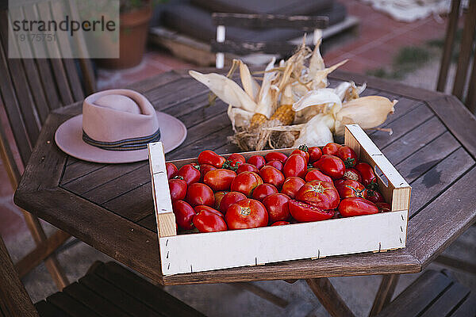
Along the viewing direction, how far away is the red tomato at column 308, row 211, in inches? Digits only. 57.2
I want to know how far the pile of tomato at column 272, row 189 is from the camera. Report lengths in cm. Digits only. 152.2
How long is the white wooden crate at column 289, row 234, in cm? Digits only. 47.0
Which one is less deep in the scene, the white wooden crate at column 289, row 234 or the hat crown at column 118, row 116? white wooden crate
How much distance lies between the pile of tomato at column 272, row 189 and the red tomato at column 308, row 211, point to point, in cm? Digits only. 10.2
